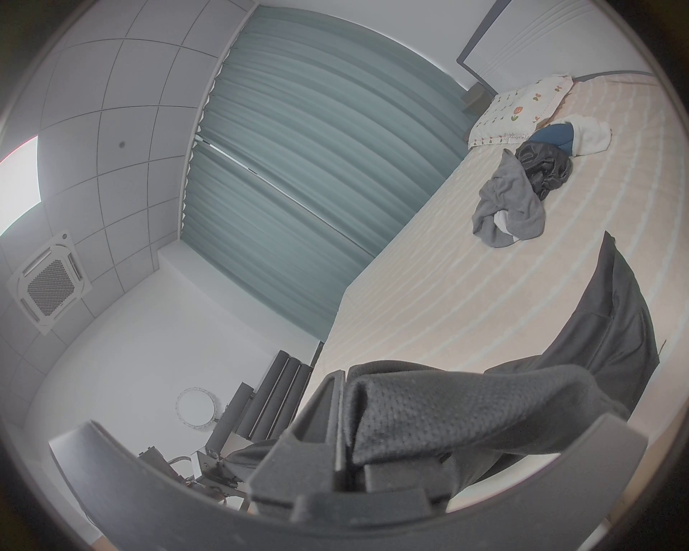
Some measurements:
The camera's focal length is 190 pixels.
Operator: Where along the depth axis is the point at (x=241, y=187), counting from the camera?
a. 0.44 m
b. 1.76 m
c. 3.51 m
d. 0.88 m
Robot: b.
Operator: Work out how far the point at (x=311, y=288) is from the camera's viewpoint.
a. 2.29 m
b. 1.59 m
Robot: a.
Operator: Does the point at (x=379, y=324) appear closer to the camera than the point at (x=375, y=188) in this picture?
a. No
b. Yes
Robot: b.
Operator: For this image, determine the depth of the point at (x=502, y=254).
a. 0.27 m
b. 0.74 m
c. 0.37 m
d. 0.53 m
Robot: c.
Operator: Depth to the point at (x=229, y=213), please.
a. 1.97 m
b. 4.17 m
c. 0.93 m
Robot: a.
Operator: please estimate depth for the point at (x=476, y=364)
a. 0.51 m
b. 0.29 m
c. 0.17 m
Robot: b.
